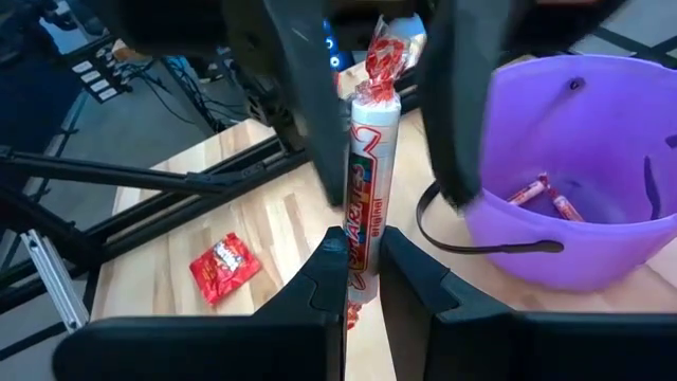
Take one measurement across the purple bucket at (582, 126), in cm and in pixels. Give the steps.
True span ≈ 19.4 cm
Edges: (571, 56), (571, 289)
Span in the image = 289 − 56 = 233 px
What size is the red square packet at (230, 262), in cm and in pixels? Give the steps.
True span ≈ 7.5 cm
Edges: (198, 287), (248, 249)
Span in the image = √((248 − 198)² + (287 − 249)²) = 63 px
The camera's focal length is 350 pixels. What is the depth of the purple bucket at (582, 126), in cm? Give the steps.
Depth = focal length × true span ÷ span in the image = 350 × 19.4 ÷ 233 = 29.1 cm
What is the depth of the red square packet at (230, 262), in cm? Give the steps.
Depth = focal length × true span ÷ span in the image = 350 × 7.5 ÷ 63 = 41.7 cm
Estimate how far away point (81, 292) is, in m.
0.492
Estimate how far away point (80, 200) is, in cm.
226.6
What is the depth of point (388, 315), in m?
0.087
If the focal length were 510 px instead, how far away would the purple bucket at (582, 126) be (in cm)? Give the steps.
Depth = focal length × true span ÷ span in the image = 510 × 19.4 ÷ 233 = 42.5 cm
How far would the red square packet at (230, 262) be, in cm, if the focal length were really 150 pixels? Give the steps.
Depth = focal length × true span ÷ span in the image = 150 × 7.5 ÷ 63 = 17.9 cm
